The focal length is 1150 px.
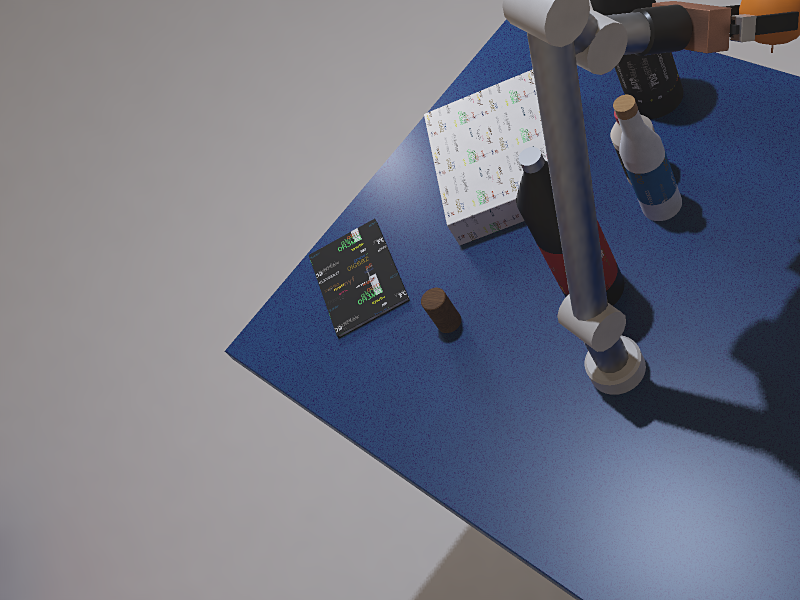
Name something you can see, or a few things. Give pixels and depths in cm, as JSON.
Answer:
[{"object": "cylinder", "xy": [441, 310], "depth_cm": 171.0}, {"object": "box", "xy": [484, 155], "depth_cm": 184.8}]

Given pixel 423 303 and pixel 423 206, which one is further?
pixel 423 206

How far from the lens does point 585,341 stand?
1479mm

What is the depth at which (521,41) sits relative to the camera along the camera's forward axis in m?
2.04

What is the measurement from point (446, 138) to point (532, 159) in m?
0.47

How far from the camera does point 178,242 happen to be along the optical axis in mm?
3530

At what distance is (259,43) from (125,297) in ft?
3.37

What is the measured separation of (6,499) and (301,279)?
1.70 metres

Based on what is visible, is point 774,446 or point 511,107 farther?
point 511,107

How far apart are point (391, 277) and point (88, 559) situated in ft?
5.14

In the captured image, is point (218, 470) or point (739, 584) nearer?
point (739, 584)

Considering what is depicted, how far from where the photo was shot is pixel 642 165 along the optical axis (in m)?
1.61

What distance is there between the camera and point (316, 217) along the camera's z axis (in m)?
3.35

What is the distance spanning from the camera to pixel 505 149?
1837mm

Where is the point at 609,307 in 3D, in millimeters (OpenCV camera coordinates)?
(267, 10, 1471)

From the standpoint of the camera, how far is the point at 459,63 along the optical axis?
136.19 inches

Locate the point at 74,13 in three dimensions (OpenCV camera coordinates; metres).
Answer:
(-1.274, -1.122, 4.512)

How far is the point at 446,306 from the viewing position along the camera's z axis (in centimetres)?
171.3
